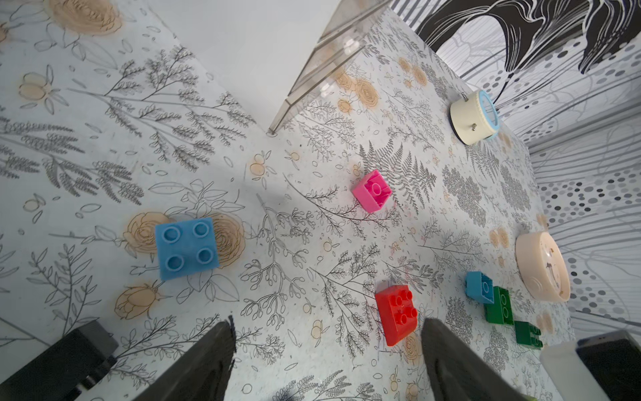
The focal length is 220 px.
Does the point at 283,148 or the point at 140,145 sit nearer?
the point at 140,145

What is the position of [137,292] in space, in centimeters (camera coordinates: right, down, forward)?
(-11.6, 5.2, 13.9)

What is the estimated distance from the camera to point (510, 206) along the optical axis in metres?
0.490

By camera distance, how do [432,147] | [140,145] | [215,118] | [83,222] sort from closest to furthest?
[83,222] → [140,145] → [215,118] → [432,147]

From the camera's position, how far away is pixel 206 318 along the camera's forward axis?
15.4 cm

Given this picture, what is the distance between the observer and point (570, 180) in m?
0.637

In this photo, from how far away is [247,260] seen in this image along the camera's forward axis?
0.584 feet

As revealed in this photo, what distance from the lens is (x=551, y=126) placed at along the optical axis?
66.1cm

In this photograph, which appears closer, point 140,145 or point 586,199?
point 140,145

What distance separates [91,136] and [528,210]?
0.763m

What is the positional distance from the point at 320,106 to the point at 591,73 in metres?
0.697

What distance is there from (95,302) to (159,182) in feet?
0.245

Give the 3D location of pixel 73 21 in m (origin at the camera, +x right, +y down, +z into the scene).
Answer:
(-0.175, -0.118, 0.158)

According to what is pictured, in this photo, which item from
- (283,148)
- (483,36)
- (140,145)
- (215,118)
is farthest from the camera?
(483,36)

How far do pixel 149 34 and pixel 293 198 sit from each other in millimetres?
171

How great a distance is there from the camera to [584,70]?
0.521m

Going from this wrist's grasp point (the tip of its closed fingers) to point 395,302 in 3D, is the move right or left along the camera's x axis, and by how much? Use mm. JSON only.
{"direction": "right", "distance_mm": 68}

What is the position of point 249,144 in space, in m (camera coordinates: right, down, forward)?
(-0.068, -0.049, 0.204)

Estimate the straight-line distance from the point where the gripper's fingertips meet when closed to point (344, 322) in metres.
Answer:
0.126

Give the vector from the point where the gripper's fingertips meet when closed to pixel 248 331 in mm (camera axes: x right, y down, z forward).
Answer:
(-56, 38, 70)

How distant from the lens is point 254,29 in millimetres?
151

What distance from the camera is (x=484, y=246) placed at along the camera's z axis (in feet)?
1.256

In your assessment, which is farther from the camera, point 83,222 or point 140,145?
point 140,145

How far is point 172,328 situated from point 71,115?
143 millimetres

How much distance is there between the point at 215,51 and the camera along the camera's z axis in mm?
182

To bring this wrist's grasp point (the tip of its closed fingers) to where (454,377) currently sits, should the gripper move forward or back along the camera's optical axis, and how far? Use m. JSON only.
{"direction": "back", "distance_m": 0.024}

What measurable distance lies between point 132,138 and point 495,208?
1.833 feet
